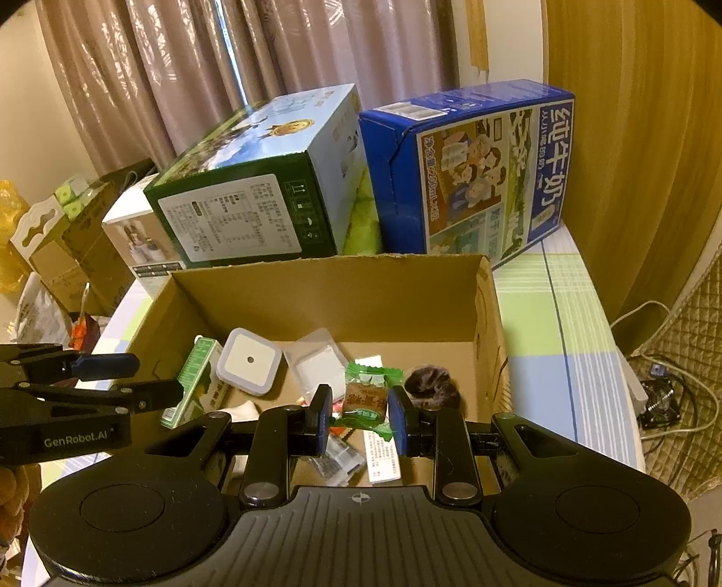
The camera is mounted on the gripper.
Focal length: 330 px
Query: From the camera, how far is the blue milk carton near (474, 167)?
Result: Roughly 30.2 cm from the viewpoint.
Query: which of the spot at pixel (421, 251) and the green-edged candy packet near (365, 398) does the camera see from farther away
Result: The spot at pixel (421, 251) is deeper.
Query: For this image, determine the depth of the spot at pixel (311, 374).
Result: 35.2 cm, roughly.
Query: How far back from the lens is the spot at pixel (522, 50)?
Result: It's roughly 37.3 cm from the lens.
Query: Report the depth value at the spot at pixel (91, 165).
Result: 127.5 cm from the camera.
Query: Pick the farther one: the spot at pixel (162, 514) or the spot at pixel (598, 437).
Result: The spot at pixel (598, 437) is deeper.
